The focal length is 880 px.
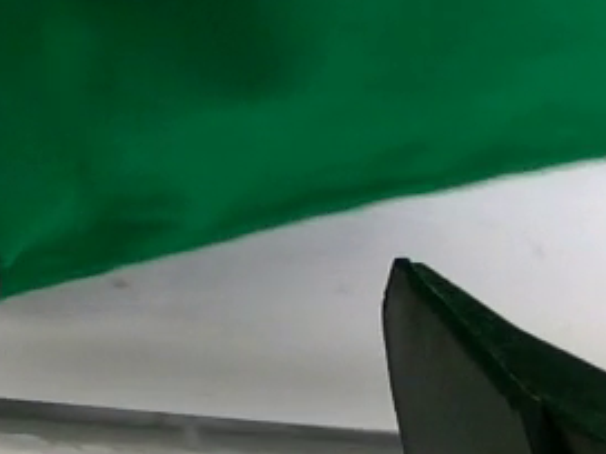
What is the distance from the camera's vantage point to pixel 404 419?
137mm

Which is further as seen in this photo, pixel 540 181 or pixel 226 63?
pixel 540 181

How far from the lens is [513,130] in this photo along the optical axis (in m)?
0.193

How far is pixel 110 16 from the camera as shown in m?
0.152

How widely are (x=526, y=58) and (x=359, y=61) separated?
3.5 cm

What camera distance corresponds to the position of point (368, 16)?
0.165 metres

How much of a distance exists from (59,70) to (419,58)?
0.228ft

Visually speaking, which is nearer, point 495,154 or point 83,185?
point 83,185

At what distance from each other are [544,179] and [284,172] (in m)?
0.065

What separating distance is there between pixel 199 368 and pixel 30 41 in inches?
4.12

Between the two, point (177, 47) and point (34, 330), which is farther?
point (34, 330)

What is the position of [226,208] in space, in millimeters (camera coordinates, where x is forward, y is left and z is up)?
(185, 17, 4)

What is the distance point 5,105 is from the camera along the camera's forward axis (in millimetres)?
156

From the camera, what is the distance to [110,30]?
0.154 meters

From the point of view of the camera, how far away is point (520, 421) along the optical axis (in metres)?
0.086

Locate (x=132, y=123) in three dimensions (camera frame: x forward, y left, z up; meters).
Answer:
(0.165, 0.033, 0.020)

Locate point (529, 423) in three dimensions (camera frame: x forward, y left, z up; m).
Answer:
(0.084, -0.021, -0.018)

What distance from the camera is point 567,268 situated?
234 millimetres

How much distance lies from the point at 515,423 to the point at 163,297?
0.424 feet

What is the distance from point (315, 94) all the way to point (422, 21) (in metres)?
0.025

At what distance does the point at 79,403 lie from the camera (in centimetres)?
22.3
